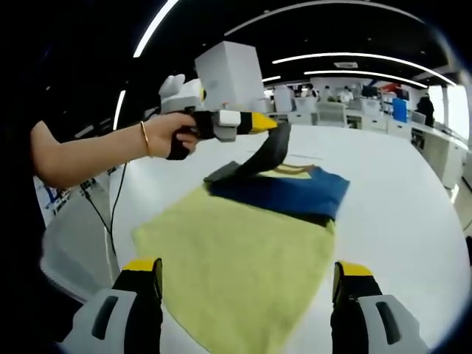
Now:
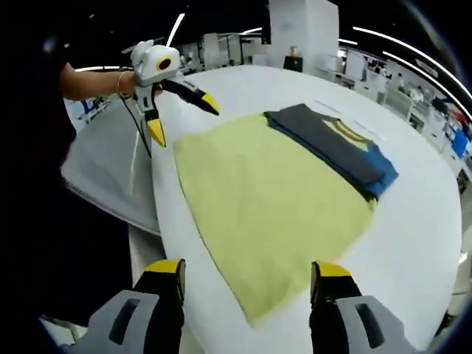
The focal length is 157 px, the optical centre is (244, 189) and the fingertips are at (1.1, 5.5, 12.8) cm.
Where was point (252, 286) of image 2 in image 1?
[234, 346]
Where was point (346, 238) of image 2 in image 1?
[312, 272]
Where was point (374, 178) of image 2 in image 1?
[325, 201]
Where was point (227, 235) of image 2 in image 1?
[196, 310]
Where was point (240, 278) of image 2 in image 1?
[220, 344]
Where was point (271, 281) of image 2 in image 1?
[250, 338]
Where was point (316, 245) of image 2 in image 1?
[284, 292]
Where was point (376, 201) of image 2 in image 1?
[333, 222]
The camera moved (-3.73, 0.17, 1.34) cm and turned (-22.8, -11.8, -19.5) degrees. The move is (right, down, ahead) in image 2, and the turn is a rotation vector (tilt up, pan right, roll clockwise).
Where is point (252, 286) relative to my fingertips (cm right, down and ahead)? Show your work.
Match in image 1: (234, 346)
Lens distortion: too large to triangulate
Depth ≈ 13.9 cm
Right of the camera ≈ 0.8 cm
Down from the camera ≈ 9.9 cm
Offset = (right, down, depth) − fingertips = (0.8, 9.9, 13.9) − (1.1, 5.5, 12.8) = (-0.3, 4.4, 1.1) cm
Would closing now pinch that exact spot? no
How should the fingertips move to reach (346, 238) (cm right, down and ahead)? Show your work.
Match in image 1: (312, 272)
Lens distortion: too large to triangulate
Depth ≈ 16.1 cm
Right of the camera ≈ 12.8 cm
Down from the camera ≈ 6.1 cm
Offset = (right, down, depth) − fingertips = (12.8, 6.1, 16.1) − (1.1, 5.5, 12.8) = (11.7, 0.6, 3.3) cm
Would closing now pinch that exact spot? no
